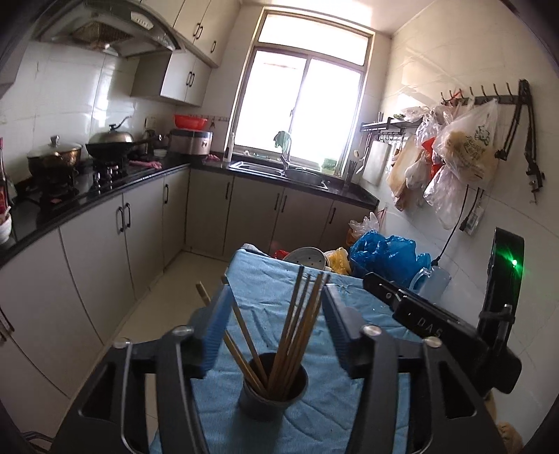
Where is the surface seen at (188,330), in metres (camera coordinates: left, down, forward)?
(0.037, 0.040, 0.078)

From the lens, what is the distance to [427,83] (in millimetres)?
848

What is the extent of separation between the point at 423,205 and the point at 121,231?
1.51m

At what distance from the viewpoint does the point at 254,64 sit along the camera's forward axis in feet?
5.39

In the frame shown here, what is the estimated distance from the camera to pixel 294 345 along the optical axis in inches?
9.53

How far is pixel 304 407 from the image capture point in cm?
26.2

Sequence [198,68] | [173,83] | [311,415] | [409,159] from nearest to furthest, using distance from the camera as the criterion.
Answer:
[311,415]
[409,159]
[173,83]
[198,68]

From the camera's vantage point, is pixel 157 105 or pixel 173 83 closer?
pixel 173 83

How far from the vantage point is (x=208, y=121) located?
1.79 meters

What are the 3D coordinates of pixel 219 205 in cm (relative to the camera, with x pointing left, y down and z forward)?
(43.5, -21.0, 157.4)

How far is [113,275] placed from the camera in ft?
2.65

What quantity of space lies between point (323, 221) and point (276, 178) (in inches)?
18.44

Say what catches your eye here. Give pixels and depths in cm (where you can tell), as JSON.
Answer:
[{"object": "chopsticks", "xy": [297, 332], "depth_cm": 24.5}, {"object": "dark countertop", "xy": [105, 190], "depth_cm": 67.2}, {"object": "bright window", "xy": [300, 105]}, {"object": "red basin", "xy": [190, 121], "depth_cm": 155.6}, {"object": "dark round cup", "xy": [273, 395], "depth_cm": 23.0}, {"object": "blue cloth", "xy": [349, 402], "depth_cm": 27.8}]

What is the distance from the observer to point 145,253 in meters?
1.10

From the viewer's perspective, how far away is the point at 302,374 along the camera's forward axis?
23.6 cm

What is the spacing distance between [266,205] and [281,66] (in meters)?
1.45

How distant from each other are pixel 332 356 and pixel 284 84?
2.16 metres

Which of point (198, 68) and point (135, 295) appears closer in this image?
point (135, 295)
